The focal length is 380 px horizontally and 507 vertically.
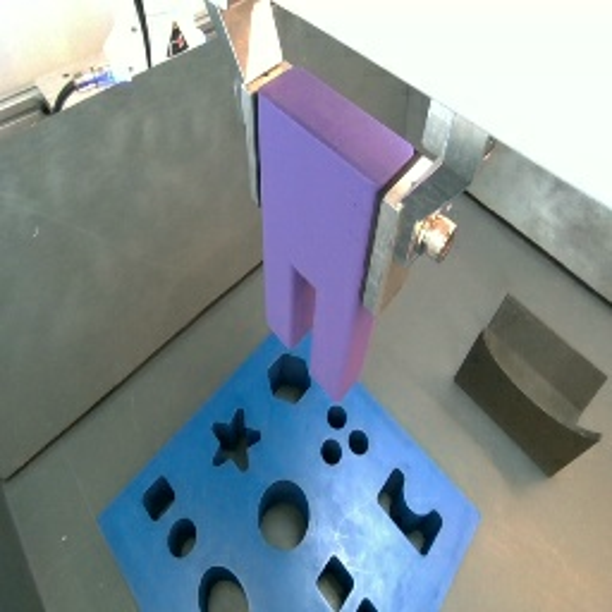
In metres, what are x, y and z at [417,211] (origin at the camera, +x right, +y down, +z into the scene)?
(0.034, -0.021, 0.107)

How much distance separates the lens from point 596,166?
0.061 meters

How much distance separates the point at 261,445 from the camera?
0.335 m

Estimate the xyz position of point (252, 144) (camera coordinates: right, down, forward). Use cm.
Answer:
(-1.8, -4.8, 14.7)

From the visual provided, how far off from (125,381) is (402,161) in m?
0.383

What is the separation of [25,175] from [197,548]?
29.6 cm

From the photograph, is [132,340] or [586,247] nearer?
[132,340]

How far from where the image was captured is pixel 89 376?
388 mm

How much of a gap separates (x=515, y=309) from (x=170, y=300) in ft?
1.332

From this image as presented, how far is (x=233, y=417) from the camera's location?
0.347 meters

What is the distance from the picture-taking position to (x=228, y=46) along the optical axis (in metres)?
0.130

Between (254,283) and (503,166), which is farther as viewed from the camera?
(503,166)

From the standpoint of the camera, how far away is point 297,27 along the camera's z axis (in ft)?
1.498

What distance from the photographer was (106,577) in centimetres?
32.6

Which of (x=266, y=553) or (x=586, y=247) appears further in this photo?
(x=586, y=247)

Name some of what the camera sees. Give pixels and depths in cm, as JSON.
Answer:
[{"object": "blue board", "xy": [228, 498], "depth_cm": 31.4}]

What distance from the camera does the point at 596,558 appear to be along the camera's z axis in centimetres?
35.0

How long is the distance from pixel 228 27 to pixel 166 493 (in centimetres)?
30.8
